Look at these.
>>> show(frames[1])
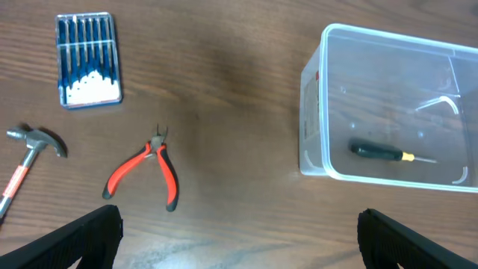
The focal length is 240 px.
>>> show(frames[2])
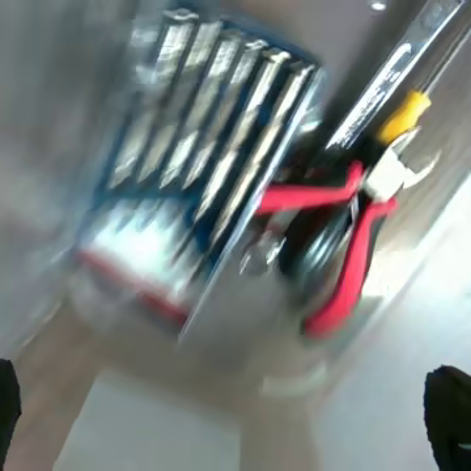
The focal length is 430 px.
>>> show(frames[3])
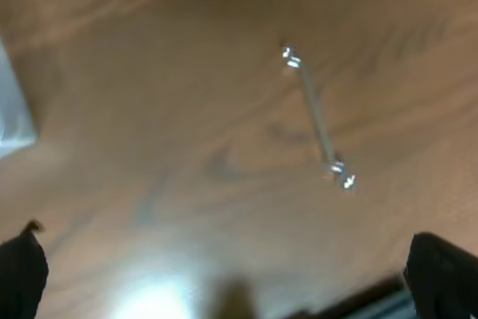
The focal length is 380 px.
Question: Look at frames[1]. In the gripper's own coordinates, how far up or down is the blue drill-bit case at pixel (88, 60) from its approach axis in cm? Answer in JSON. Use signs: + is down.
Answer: {"down_cm": -1.9}

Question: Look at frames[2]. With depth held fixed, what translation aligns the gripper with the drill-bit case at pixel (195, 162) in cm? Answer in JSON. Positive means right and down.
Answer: {"right_cm": -1.3, "down_cm": -1.5}

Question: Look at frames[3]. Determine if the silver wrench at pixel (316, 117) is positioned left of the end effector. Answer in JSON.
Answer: {"result": false}

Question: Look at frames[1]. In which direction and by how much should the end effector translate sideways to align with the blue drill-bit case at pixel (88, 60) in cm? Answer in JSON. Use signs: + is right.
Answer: {"right_cm": -20.5}

